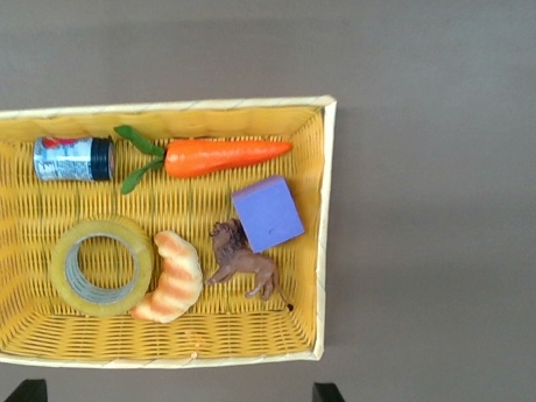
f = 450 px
The physical width of the tape seen at x=96, y=302 comes out to 11 cm.
The tape seen at x=96, y=302 sits 51 cm from the camera.
The carrot toy seen at x=185, y=157 appears at a camera distance of 49 cm.
